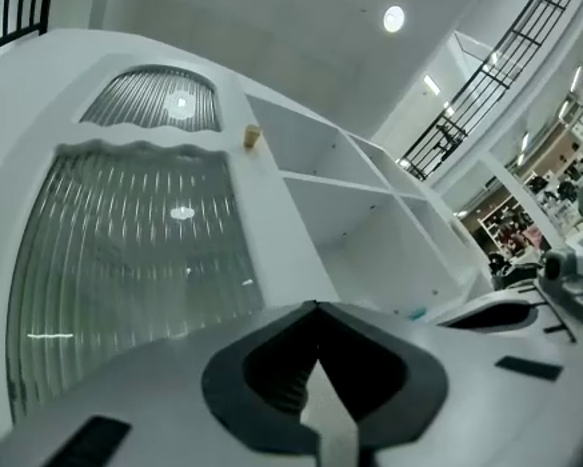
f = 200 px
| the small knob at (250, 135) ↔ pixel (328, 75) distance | 4.1 m |
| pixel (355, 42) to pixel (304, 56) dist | 1.0 m |
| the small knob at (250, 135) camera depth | 0.2 m |
